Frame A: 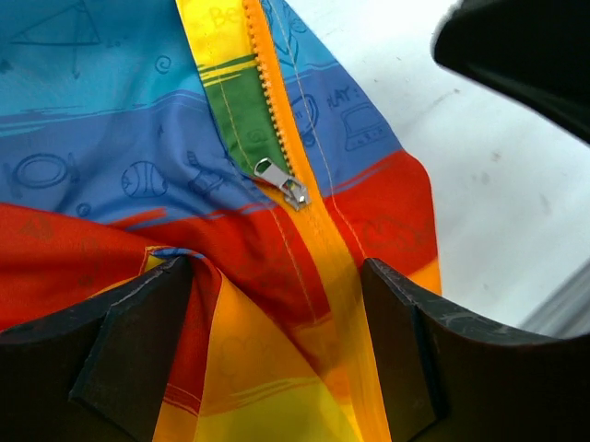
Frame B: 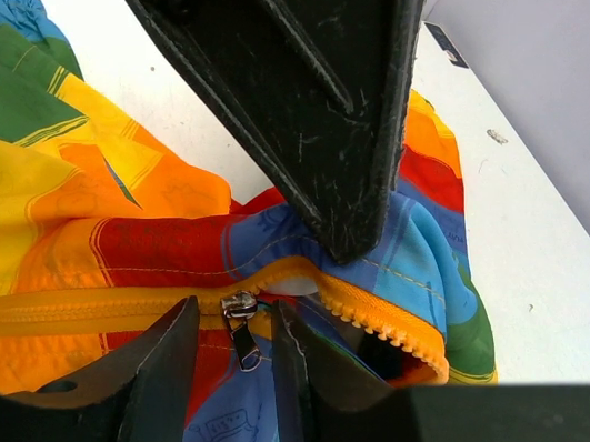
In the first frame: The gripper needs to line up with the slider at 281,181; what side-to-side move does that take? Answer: right: 0.3 centimeters
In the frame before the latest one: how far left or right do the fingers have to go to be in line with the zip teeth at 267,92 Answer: left: 0.3 centimeters
